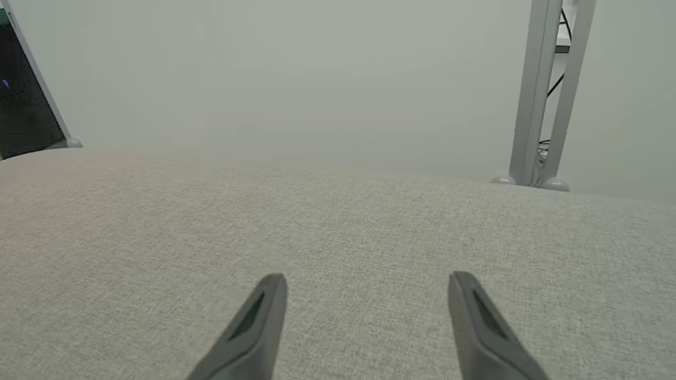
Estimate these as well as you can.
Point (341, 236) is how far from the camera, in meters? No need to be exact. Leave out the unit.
0.25

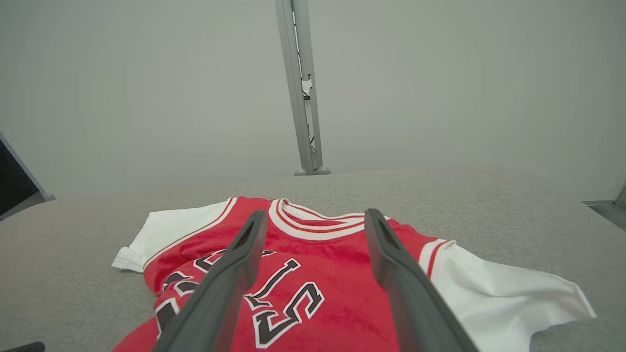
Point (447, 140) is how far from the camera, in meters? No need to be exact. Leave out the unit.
0.68

